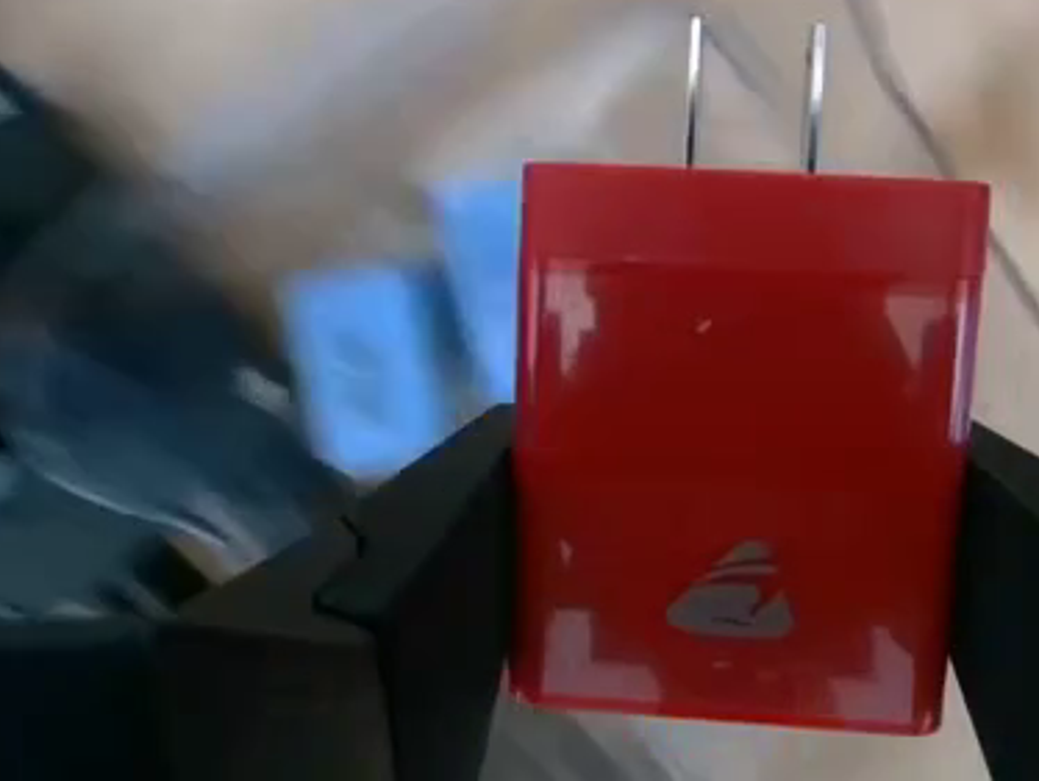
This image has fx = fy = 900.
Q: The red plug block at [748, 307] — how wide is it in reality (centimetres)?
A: 4.3 cm
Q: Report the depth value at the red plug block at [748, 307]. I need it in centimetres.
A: 8.5 cm
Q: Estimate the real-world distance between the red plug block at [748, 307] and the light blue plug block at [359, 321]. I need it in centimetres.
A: 14.2 cm
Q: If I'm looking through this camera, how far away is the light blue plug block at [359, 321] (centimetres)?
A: 20.6 cm
